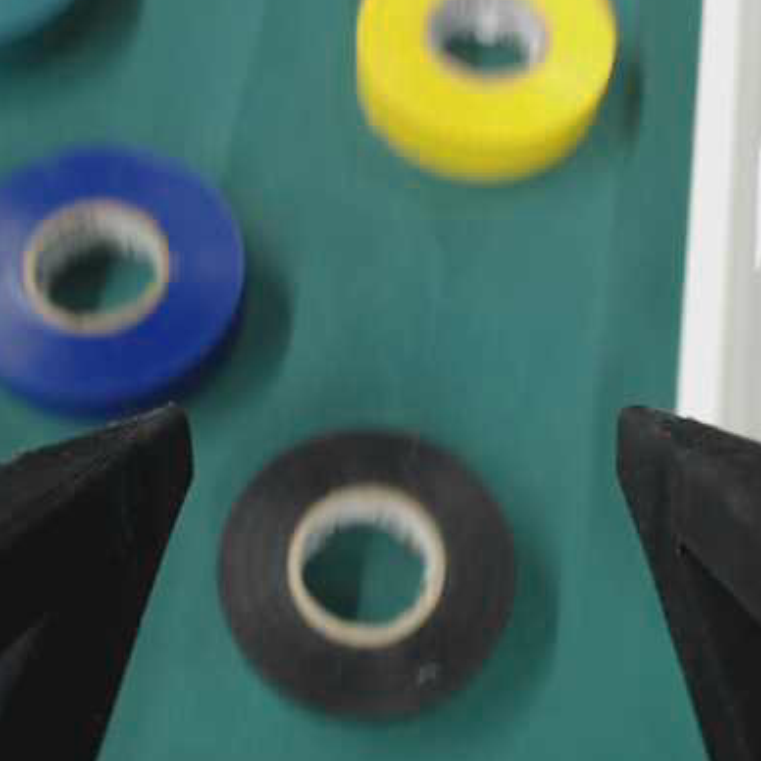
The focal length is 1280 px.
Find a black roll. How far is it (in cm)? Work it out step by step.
Location: (265, 575)
Edge pixels: (218, 575), (514, 575)
Span in pixels = 514 - 218 = 296 px
Physical span ≈ 6.9 cm
Depth = focal length · physical span / span in pixels = 1280 · 6.9 / 296 = 29.8 cm
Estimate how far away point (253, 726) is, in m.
0.30
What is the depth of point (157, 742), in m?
0.30
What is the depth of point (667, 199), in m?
0.37
